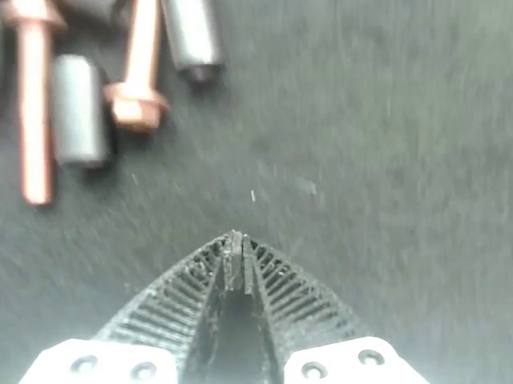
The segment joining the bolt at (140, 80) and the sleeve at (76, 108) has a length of 1 inch.
